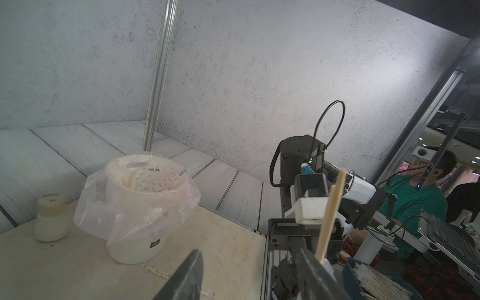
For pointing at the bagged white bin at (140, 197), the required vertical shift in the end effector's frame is down.
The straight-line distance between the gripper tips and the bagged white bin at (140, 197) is 37.3 centimeters.
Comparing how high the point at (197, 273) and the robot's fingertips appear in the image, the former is lower.
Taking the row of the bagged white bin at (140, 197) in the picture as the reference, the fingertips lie below it.
